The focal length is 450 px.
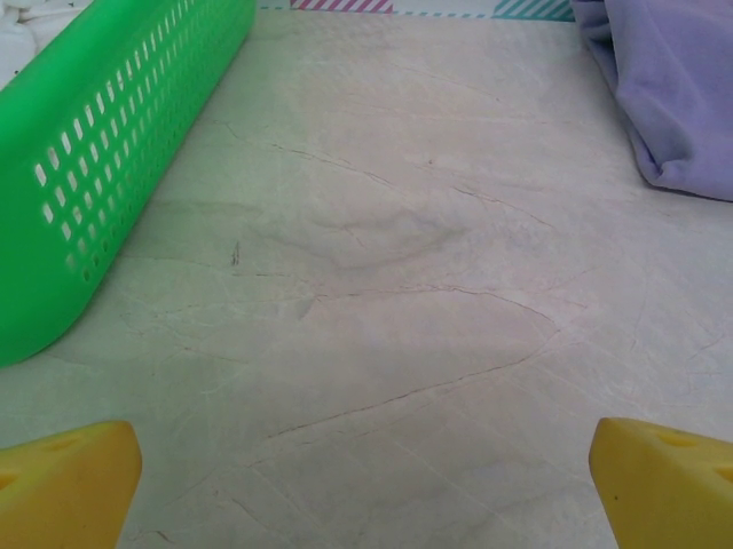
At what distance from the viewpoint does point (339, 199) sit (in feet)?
0.724

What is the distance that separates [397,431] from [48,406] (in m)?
0.120

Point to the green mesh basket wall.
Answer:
(103, 148)

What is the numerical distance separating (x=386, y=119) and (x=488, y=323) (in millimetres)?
145

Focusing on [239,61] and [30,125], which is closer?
[30,125]

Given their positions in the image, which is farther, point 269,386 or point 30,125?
point 269,386

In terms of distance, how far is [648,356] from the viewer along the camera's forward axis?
17.1 cm

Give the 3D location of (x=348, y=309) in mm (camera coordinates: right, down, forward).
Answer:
(-5, 13, 181)

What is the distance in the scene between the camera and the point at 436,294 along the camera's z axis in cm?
18.7

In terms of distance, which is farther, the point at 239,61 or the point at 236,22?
the point at 239,61

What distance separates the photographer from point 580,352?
0.563 ft

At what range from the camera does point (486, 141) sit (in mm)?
254

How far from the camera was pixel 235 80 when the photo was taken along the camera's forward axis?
28.7 centimetres

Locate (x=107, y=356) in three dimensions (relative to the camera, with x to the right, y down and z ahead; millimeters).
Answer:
(-94, 30, 165)

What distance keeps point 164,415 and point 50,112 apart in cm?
9.9

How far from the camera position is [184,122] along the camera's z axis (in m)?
0.229

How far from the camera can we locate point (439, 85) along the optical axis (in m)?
0.290

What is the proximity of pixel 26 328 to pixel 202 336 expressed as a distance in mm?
56
